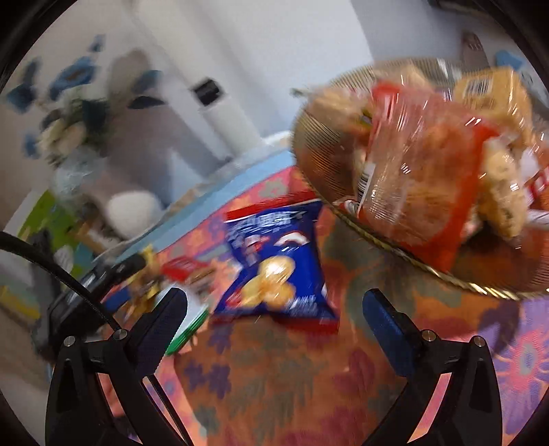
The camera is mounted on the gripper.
By what amount is the point at column 189, row 309 deeper than the point at column 384, row 325? Around 9.4cm
Estimate depth: the point at column 231, row 148. Around 27.0cm
What's the distance from my viewpoint to the point at column 196, row 69? Around 18.8cm
distance from the point at column 231, row 148 to the point at column 240, row 230? Around 15.2cm
Say the depth of the point at column 240, row 230. Around 17.2cm
